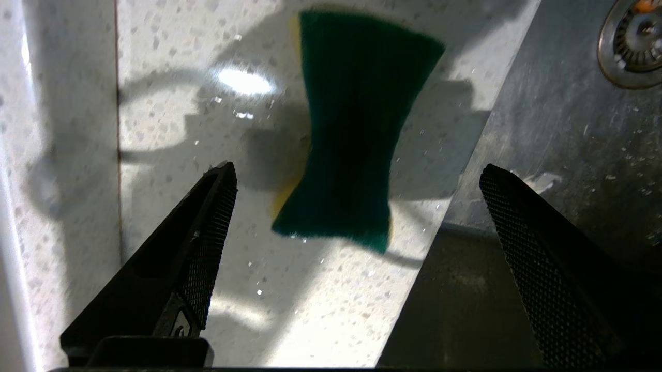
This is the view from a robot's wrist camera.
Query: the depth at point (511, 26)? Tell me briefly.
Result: Point (511, 26) sits about 0.124 m away.
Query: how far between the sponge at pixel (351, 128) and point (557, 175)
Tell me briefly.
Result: Around 0.404 m.
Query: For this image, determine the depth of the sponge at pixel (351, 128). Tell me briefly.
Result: It's 0.132 m away.
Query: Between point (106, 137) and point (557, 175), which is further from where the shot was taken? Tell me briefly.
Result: That would be point (557, 175).
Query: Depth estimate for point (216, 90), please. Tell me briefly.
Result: 0.140 m or so.
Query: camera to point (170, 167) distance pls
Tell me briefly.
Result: That's 0.154 m.
